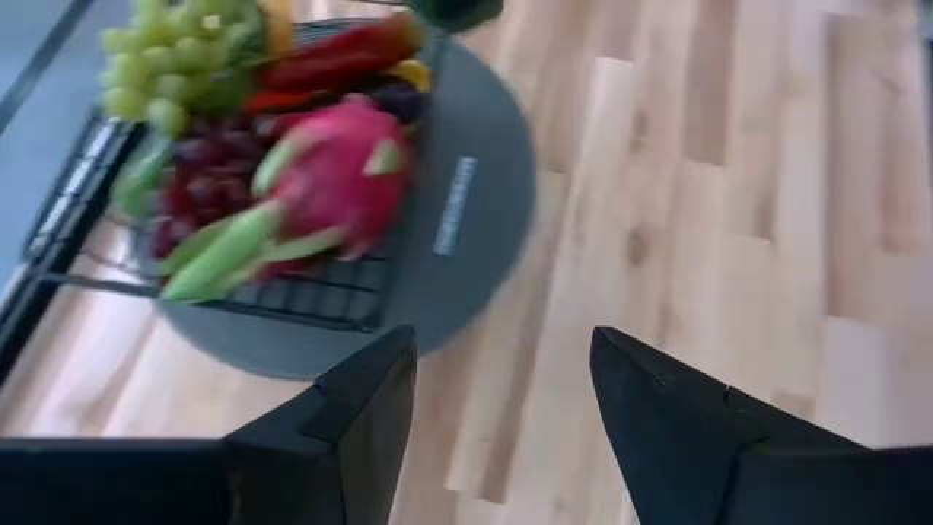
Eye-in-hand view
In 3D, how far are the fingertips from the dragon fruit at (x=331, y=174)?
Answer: 207 millimetres
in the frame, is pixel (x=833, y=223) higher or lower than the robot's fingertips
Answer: higher
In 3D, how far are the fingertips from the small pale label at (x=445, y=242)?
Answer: 299 millimetres
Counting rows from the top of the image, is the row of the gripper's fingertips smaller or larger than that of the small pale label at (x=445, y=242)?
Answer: larger
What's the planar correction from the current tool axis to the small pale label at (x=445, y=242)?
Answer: left by 32 millimetres, down by 63 millimetres
